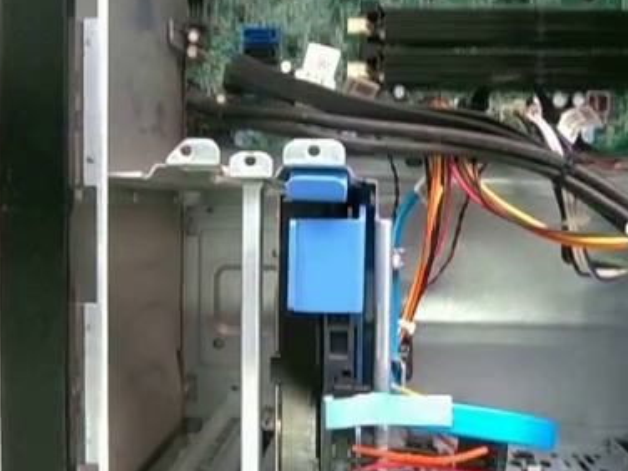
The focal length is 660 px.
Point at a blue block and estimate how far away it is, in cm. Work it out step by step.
Position in the image: (326, 248)
Edge pixels: (326, 219), (326, 313)
Size in pixels = 313 − 219 = 94 px
Physical size ≈ 2.6 cm
Distance = focal length × physical size / size in pixels = 660 × 2.6 / 94 = 18.3 cm
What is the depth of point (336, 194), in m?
0.18
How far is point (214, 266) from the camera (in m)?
0.34
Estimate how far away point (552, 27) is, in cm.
31.3
